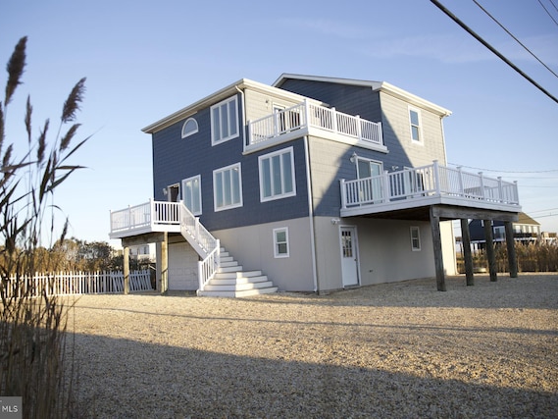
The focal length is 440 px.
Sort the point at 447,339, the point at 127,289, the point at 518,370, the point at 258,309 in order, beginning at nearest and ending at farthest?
the point at 518,370, the point at 447,339, the point at 258,309, the point at 127,289

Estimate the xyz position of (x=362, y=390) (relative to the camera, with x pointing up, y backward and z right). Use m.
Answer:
(-1.78, -4.37, 0.82)

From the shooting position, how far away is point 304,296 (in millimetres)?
13149

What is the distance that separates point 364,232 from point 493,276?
462 cm

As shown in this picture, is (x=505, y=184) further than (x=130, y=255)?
No

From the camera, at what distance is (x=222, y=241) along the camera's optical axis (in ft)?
56.1

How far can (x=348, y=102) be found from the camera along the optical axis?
724 inches

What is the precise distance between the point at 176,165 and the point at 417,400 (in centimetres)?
1710

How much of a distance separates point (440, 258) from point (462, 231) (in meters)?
2.52

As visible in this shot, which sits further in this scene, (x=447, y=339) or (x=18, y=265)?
(x=447, y=339)

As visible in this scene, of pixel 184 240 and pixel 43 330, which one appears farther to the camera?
pixel 184 240

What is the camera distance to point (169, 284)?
19.6m

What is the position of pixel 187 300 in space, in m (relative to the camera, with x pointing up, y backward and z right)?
(-2.80, -13.49, -2.81)

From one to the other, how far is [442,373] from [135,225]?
14.7m

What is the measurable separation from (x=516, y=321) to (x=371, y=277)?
843 cm

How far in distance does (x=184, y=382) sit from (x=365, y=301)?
725cm

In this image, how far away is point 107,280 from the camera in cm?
2044

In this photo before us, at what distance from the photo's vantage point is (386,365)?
204 inches

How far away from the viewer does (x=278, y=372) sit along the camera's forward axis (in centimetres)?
508

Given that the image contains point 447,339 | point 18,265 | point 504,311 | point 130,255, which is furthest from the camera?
point 130,255

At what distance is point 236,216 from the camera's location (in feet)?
54.5

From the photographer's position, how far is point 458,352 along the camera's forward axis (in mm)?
5623

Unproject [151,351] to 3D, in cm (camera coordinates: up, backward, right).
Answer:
(-211, -650, -190)
